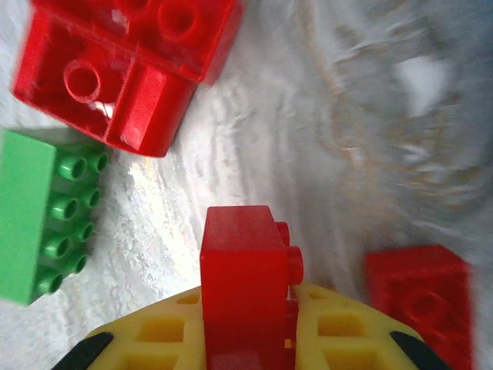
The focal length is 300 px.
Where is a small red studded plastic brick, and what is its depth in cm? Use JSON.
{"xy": [243, 277], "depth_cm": 6.8}
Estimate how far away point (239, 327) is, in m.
0.07
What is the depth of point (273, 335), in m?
0.07
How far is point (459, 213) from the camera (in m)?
0.12
